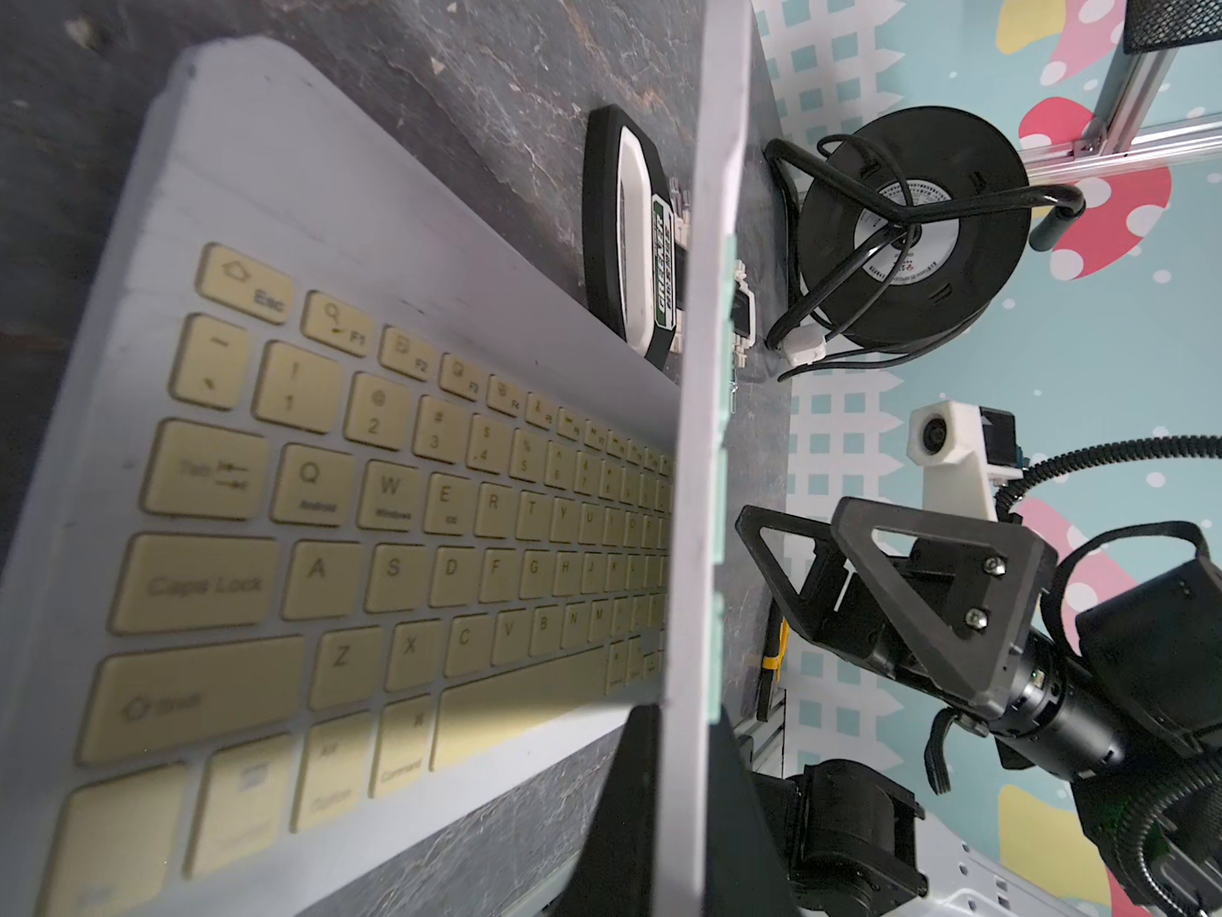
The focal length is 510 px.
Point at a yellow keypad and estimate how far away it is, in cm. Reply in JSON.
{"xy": [211, 364], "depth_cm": 8.6}
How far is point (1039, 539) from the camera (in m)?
0.203
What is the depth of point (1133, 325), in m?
0.675
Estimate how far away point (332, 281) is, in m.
0.105
